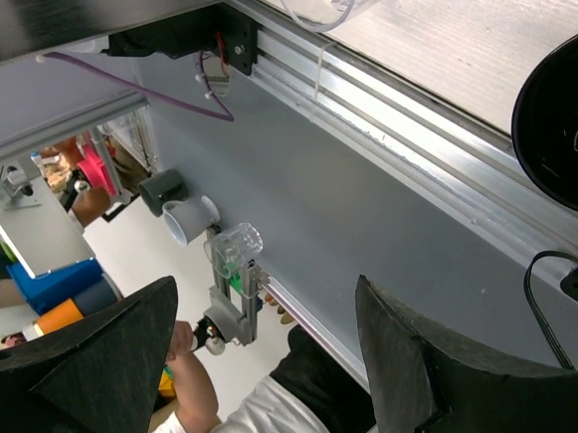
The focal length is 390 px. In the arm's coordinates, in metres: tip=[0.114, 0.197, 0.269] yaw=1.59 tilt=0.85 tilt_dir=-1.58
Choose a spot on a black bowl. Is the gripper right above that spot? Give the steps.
Black bowl: at (550, 121)
Where the gripper would land: (518, 102)
Offset right in the image ≈ 0.018 m
Offset up in the image ≈ -0.012 m
Image right, in the arm's axes = (cos(yaw), sin(yaw)) = (cos(1.59), sin(1.59)) = (-0.019, 1.000)
Image up, in the arm's axes = (-sin(yaw), cos(yaw)) = (-1.000, -0.019)
Move = offset right × image right + offset up × image up = 0.018 × (-0.019, 1.000) + (-0.012) × (-1.000, -0.019) = (0.012, 0.018) m
New position = tip + move = (0.114, 0.197) + (0.012, 0.018) = (0.126, 0.215) m
Distance to move = √(0.012² + 0.018²) = 0.022 m
Lined up (within 0.02 m)? 0.022 ≥ 0.02, so no
